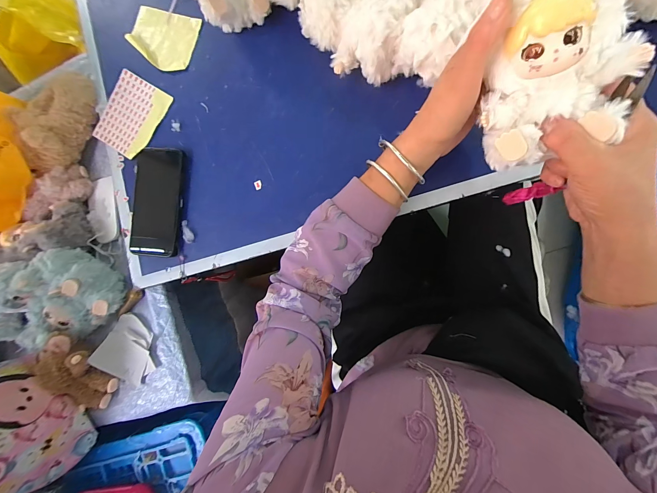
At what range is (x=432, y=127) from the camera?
262mm

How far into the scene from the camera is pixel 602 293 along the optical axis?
0.272m

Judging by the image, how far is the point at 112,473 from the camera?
18.17 inches

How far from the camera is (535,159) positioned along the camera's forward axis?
247mm

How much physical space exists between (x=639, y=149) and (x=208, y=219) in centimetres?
47.2

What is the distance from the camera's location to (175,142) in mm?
439

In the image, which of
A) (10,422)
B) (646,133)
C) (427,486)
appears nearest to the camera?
(427,486)

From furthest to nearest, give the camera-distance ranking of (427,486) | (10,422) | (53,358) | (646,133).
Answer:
1. (53,358)
2. (10,422)
3. (646,133)
4. (427,486)

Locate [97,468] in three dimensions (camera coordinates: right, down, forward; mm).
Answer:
(-380, 365, 464)

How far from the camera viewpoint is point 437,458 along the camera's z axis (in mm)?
219

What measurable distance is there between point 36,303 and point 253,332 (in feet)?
1.269

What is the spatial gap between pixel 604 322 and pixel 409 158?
0.816 feet

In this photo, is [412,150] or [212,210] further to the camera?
[212,210]

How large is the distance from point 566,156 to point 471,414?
239mm

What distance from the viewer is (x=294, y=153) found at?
1.349 feet

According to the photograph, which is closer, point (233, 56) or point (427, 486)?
point (427, 486)

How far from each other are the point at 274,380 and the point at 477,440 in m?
0.179

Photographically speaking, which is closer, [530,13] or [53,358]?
[530,13]

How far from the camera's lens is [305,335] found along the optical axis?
299 millimetres

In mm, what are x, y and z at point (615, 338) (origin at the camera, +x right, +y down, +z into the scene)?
(276, 88, 271)

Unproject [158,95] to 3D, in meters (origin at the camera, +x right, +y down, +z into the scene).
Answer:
(-0.273, -0.243, 0.454)

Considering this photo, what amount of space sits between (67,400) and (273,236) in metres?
0.418

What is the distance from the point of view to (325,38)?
357 millimetres
